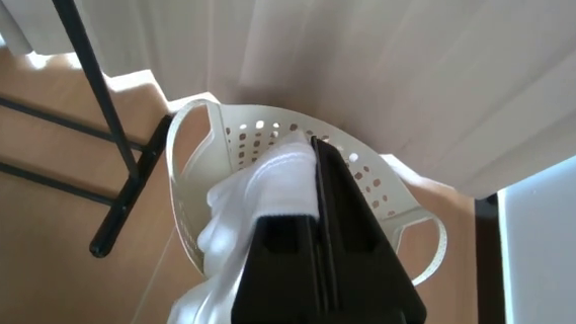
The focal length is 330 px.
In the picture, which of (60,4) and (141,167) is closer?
(60,4)

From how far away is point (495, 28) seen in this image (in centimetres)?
54.6

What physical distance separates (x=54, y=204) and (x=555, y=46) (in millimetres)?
1064

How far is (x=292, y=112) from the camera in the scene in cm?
65.2

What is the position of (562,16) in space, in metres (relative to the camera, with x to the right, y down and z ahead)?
(0.412, -0.218, 0.497)

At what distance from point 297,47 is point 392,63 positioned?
0.675ft

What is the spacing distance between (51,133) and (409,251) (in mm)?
1018

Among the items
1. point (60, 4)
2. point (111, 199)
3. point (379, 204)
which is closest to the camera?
point (60, 4)

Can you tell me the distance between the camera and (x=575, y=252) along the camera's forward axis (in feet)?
2.230

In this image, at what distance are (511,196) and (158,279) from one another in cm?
93.9

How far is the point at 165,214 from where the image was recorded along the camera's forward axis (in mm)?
822

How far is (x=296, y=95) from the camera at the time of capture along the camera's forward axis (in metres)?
0.857

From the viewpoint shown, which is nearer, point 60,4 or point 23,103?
point 60,4

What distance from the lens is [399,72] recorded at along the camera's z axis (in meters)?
0.689

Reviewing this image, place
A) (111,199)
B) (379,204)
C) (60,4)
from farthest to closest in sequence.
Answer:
(111,199) → (379,204) → (60,4)

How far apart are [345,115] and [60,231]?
2.441 ft

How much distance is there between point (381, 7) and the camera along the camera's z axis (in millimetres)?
585

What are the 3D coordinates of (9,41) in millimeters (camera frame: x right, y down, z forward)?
(-767, -334, 889)

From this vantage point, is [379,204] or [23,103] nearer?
[379,204]

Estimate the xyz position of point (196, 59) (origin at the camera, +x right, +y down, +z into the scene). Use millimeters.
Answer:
(-240, -271, 869)

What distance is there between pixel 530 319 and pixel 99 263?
0.972 meters

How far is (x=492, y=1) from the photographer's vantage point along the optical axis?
0.514 m

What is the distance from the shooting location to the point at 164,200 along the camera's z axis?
83.7 centimetres
